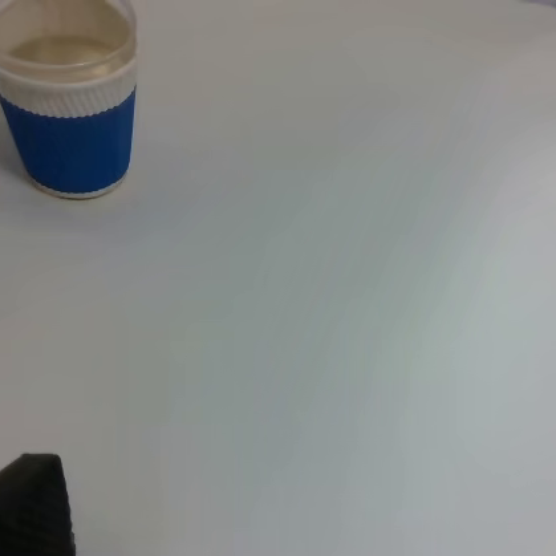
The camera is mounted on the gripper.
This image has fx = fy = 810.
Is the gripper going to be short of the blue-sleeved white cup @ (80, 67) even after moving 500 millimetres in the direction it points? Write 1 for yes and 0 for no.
0
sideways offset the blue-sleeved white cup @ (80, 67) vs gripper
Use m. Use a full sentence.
Seen from the wrist camera, the blue-sleeved white cup @ (80, 67) is offset from the fingertips by 0.093 metres to the left.
